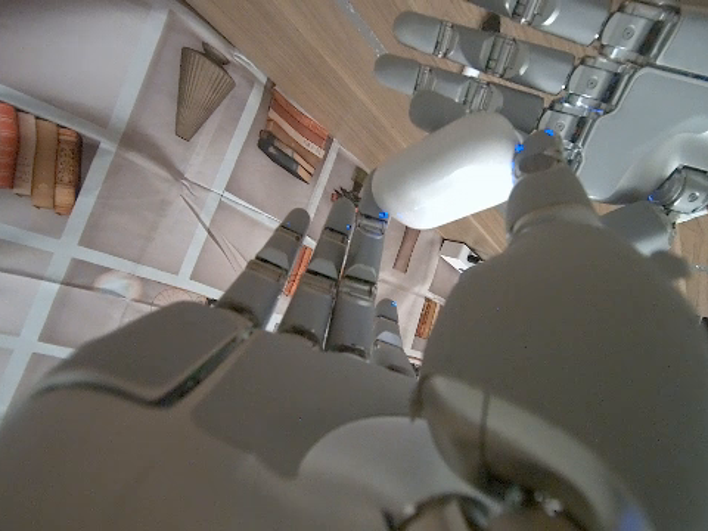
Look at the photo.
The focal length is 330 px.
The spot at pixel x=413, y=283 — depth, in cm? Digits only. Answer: 85.5
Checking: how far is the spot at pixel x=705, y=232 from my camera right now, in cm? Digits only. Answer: 38.0
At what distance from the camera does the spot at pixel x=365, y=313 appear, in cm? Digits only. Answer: 13.1
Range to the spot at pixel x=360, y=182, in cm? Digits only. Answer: 72.3
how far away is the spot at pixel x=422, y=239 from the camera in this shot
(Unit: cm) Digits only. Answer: 85.9
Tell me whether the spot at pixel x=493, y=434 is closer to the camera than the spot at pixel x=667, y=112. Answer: yes
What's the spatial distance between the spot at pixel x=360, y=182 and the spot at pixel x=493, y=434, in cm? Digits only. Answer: 70.7
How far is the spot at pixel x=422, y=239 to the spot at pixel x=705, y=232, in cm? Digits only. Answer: 54.5
